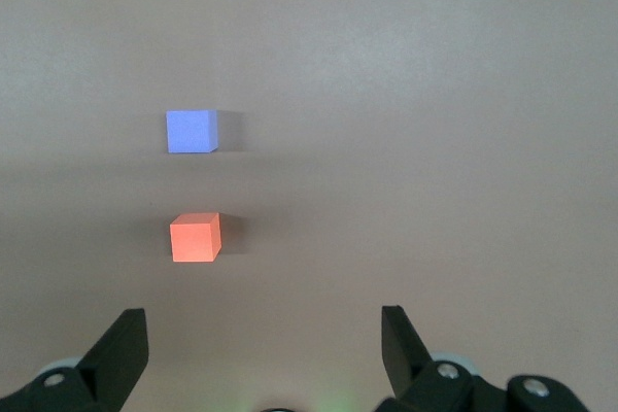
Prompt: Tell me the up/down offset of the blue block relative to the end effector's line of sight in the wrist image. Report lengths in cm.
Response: up: 7.0 centimeters

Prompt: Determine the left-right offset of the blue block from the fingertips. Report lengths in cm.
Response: left: 12.8 centimeters

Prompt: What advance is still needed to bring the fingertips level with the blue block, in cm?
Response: 41.8 centimeters

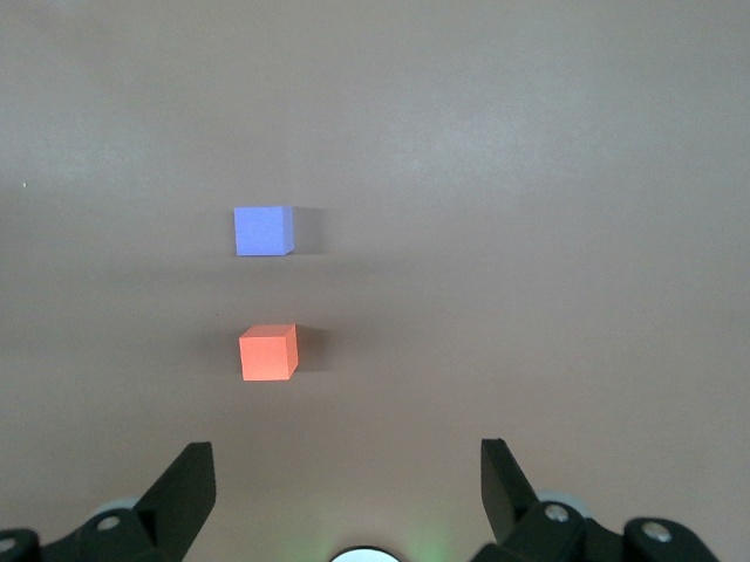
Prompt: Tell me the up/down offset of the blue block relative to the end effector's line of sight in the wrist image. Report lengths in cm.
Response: up: 8.0 centimeters

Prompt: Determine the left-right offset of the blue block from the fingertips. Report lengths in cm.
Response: left: 12.6 centimeters

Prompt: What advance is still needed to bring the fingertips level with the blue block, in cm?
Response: 41.3 centimeters

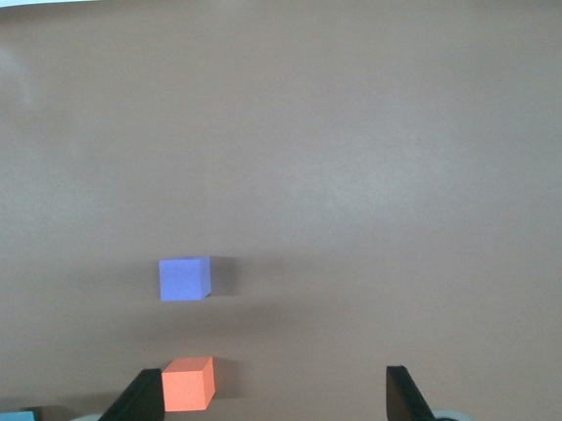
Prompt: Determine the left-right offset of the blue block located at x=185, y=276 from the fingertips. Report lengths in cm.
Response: left: 15.3 centimeters

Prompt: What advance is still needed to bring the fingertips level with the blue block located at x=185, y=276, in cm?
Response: 38.8 centimeters

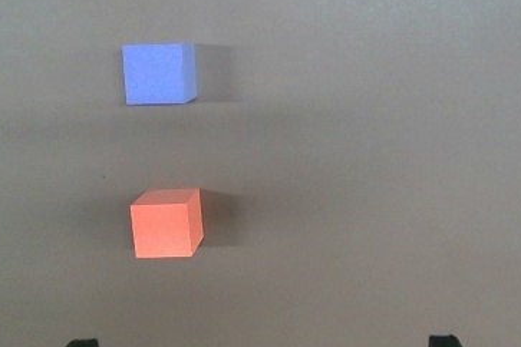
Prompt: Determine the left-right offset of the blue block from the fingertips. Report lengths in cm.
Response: left: 12.9 centimeters

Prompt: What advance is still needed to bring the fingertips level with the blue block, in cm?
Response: 41.0 centimeters

